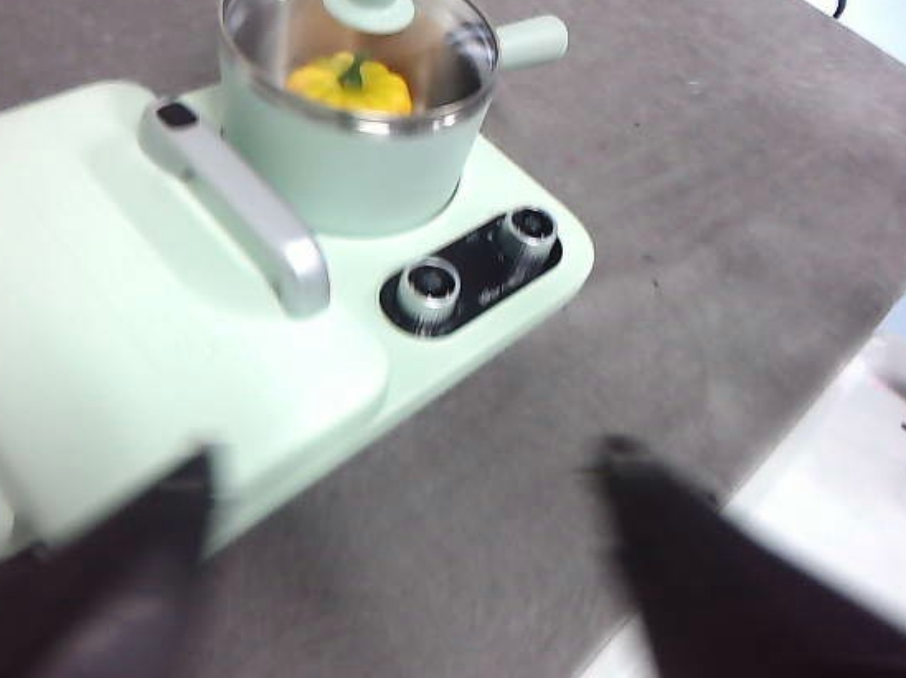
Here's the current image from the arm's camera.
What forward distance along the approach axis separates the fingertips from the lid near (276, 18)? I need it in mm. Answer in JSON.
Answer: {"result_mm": 346}
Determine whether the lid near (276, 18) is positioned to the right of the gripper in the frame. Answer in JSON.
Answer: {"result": false}
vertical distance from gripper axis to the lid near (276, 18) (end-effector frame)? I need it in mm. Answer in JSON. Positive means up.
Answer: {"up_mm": 62}
